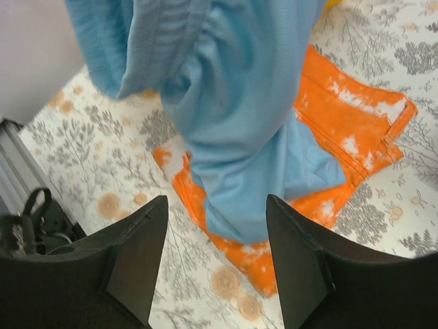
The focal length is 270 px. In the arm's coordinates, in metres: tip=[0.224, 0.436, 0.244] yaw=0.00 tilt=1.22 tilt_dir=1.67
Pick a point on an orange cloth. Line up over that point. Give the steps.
Orange cloth: at (356, 130)
Where the gripper would land: (257, 232)
Gap right in the picture ≈ 0.120 m
Gap up in the picture ≈ 0.113 m
Picture right, in the arm's axes = (cos(yaw), sin(yaw)) = (cos(0.00), sin(0.00)) = (1.000, 0.000)
Picture up, in the arm's axes = (-sin(yaw), cos(yaw)) = (0.000, 1.000)
Move = gap right × picture right + gap up × picture up = 0.120 × (1.000, 0.000) + 0.113 × (0.000, 1.000) = (0.120, 0.113) m
Target = tip + move = (0.224, 0.436) + (0.120, 0.113) = (0.344, 0.549) m
Length of the move = √(0.120² + 0.113²) = 0.165 m
Lined up already (within 0.02 m)? 0.165 ≥ 0.02, so no
